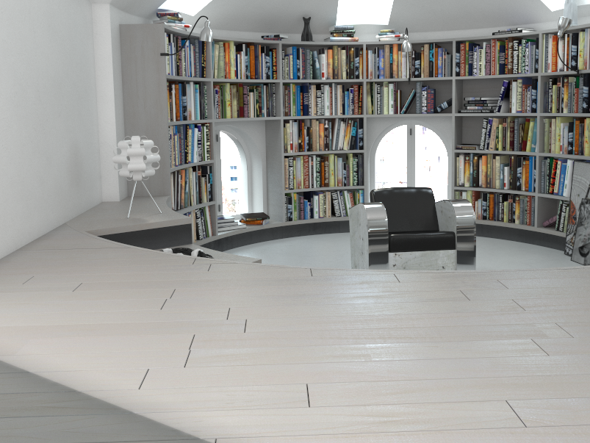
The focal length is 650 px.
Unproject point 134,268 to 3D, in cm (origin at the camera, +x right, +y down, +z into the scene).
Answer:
(-72, 21, 293)

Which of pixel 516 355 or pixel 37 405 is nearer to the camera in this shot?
pixel 37 405

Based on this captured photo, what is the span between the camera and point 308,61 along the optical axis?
675 cm

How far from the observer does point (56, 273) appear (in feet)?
9.41

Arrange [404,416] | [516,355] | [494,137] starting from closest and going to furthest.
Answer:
[404,416] < [516,355] < [494,137]

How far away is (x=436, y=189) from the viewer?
32.2 meters

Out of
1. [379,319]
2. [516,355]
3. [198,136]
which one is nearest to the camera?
[516,355]

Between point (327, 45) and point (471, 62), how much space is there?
1508 millimetres

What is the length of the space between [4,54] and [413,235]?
9.73ft

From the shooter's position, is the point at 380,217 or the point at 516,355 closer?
the point at 516,355

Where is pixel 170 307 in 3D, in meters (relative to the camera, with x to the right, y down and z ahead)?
(-0.44, 0.31, 2.36)

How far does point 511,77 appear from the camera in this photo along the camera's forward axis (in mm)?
6420

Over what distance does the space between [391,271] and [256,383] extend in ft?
3.97

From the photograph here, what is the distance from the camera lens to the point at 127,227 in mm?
3974

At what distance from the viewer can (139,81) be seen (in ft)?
16.7

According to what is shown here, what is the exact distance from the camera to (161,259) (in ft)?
10.1

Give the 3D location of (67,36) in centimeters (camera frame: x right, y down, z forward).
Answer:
(-148, -120, 418)

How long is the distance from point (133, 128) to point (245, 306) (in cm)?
321

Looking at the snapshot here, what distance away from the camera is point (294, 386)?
169 centimetres

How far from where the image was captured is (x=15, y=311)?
2356mm

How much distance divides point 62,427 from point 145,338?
1.84 ft

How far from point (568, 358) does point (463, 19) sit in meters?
5.58

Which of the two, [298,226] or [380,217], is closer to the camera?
[380,217]
